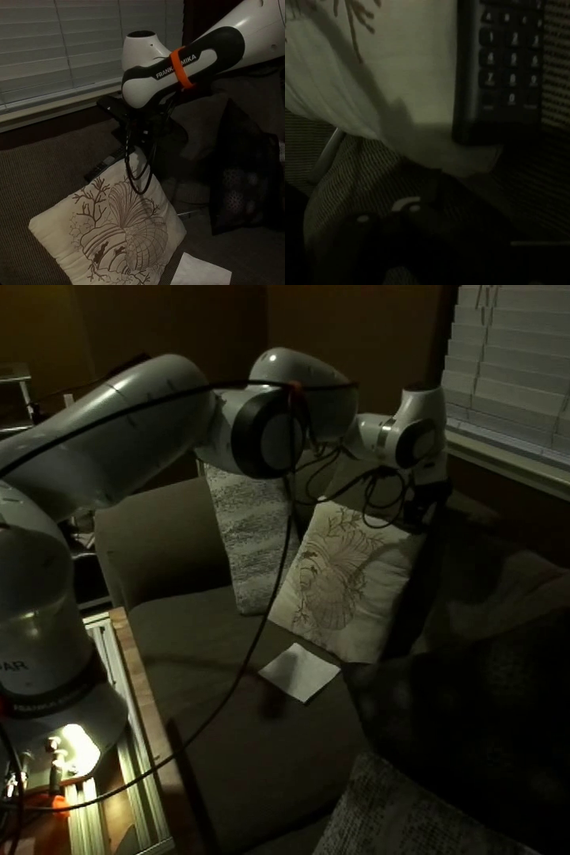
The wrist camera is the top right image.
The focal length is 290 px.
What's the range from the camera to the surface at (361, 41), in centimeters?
About 17.0 cm.

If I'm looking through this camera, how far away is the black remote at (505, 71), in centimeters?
About 15.3 cm.

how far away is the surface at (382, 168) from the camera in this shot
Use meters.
About 0.389 m.

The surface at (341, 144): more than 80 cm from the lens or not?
No.

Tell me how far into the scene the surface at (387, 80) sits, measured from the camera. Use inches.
About 6.8 in.

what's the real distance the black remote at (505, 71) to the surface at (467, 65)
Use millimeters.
About 21 mm.

